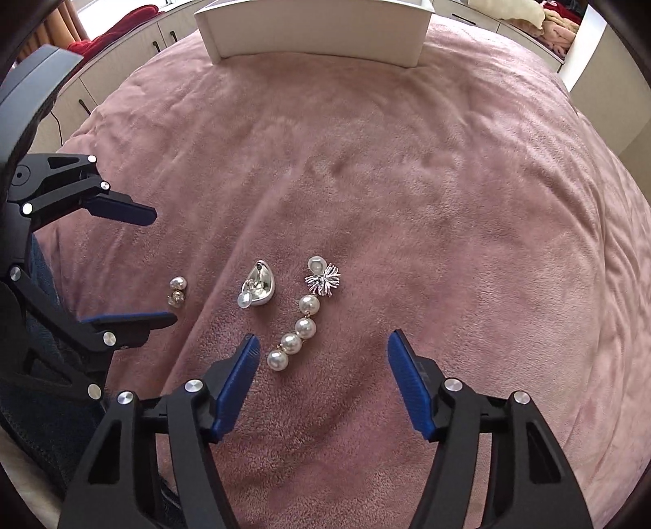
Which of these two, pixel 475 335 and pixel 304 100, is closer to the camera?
pixel 475 335

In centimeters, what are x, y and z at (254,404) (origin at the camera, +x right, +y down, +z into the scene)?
(-4.0, 7.6, 12.4)

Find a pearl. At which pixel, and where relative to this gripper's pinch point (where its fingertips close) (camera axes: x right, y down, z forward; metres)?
[257, 290], offset (-0.040, -0.025, 0.010)

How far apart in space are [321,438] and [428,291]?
0.340 ft

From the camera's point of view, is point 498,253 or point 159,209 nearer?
point 498,253

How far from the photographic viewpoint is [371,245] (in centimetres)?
15.1

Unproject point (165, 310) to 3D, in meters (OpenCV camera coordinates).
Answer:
(-0.114, 0.028, 0.150)

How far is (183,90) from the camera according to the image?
22.1 cm

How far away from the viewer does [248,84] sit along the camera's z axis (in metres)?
0.211

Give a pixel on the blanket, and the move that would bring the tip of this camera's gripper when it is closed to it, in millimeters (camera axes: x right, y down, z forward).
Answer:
[447, 203], offset (83, -83, 24)

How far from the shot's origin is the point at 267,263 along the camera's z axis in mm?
150

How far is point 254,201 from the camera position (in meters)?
0.167

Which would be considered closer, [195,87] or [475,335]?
[475,335]

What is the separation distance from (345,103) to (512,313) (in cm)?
21.6

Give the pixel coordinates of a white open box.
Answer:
(317, 36)

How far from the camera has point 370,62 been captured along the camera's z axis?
0.225m

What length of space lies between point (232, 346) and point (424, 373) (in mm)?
106

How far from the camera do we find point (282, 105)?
0.642 ft

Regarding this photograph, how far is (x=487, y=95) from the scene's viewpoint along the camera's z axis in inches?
6.59

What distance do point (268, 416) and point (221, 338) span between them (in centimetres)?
5.4
